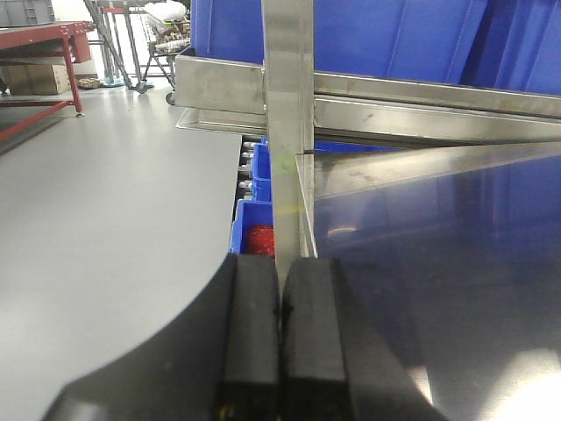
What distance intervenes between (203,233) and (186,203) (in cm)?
23.5

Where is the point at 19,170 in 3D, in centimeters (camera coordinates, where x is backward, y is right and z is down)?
(-232.0, -133.4, -10.9)

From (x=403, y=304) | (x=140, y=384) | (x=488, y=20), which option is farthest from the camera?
(x=488, y=20)

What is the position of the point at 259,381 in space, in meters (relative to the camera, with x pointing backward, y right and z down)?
(-0.072, -0.002, 0.032)

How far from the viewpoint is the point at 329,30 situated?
666mm

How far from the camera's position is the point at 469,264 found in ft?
1.127

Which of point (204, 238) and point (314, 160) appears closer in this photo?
point (314, 160)

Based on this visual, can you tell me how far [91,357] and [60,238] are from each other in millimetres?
605

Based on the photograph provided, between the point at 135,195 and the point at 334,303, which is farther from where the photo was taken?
the point at 135,195

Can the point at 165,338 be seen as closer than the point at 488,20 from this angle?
Yes

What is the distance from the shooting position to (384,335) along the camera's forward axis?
278 millimetres

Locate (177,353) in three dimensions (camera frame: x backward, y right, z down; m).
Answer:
(-0.074, -0.016, 0.028)

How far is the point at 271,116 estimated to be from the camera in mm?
591

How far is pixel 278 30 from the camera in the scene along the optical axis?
1.772ft

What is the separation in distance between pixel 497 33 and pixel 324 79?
1.019ft

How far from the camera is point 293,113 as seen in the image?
58.9 cm

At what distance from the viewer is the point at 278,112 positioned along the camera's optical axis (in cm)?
58.8

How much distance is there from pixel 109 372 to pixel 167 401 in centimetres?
1.2

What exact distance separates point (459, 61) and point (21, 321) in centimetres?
129.6

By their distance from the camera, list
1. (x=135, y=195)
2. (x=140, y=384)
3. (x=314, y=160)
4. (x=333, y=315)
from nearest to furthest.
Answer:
(x=140, y=384), (x=333, y=315), (x=314, y=160), (x=135, y=195)

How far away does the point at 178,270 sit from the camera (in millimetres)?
1454

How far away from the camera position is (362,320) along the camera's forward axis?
8.7cm

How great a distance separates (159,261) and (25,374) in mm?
487
